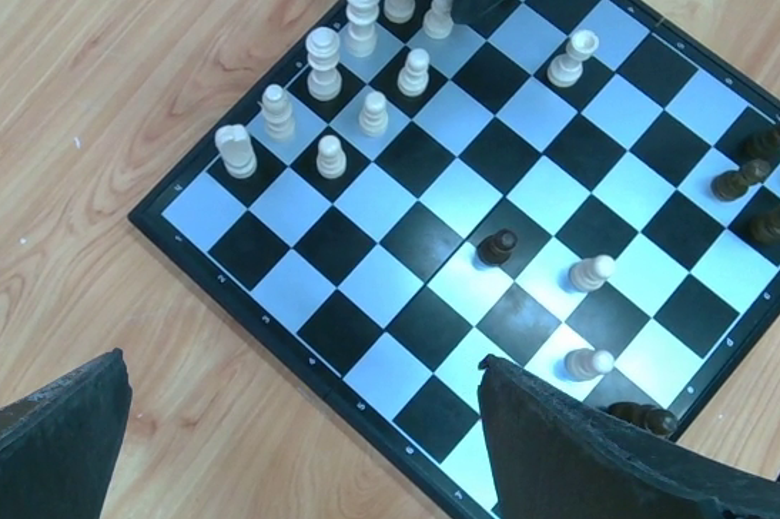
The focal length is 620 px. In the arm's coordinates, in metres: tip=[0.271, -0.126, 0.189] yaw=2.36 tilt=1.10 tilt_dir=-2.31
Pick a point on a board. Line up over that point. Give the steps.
Board: pixel (334, 261)
Going straight down, the gripper lands at: (331, 398)
Gap right in the image ~ 0.002 m
Gap up in the image ~ 0.069 m
Image right, in the arm's axes = (cos(yaw), sin(yaw)) = (cos(2.36), sin(2.36)) = (-0.710, 0.704)
Image up, in the arm's axes = (-sin(yaw), cos(yaw)) = (-0.704, -0.710)
Move = gap right * image right + gap up * image up = 0.002 * (-0.710, 0.704) + 0.069 * (-0.704, -0.710) = (-0.050, -0.048) m
New position = tip + move = (0.271, -0.126) + (-0.050, -0.048) = (0.221, -0.174) m
Length of the move = sqrt((-0.050)**2 + (-0.048)**2) = 0.069 m
Lined up to begin with (within 0.02 m)? 0.069 >= 0.02, so no
